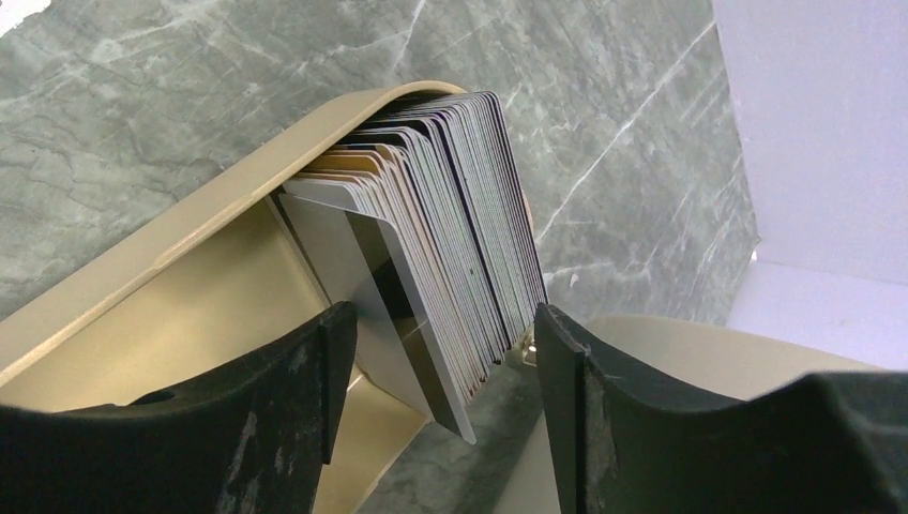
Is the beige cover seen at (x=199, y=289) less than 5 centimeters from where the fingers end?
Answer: No.
